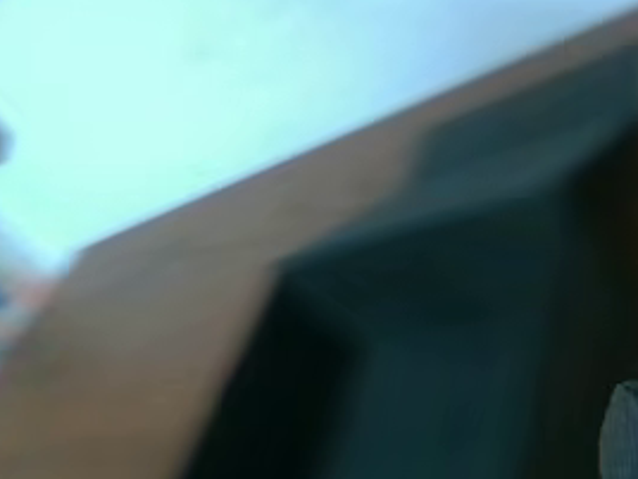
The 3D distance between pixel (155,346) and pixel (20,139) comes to forty-four centimetres.
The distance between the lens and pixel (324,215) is sixty-seven centimetres.
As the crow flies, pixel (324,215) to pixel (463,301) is twenty-four centimetres.
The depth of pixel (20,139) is ninety-nine centimetres.
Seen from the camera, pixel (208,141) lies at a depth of eighty-eight centimetres.
